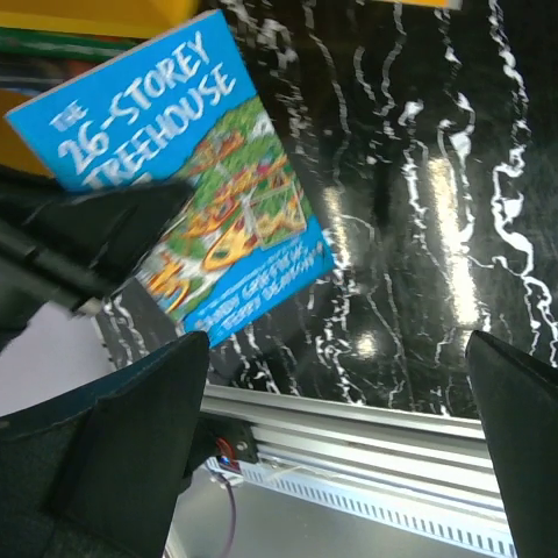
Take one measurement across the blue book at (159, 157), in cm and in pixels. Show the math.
True span ≈ 18.7 cm
Opposite edges: (112, 61), (244, 326)
Span in the image = √((244 − 112)² + (326 − 61)²) = 296 px
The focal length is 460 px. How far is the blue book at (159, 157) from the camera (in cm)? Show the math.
Depth = focal length × true span / span in the image = 460 × 18.7 / 296 = 29.1 cm
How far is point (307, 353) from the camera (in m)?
0.53
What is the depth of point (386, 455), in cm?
51.5
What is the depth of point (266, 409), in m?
0.61
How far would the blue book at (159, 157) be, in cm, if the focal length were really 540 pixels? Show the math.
Depth = focal length × true span / span in the image = 540 × 18.7 / 296 = 34.1 cm
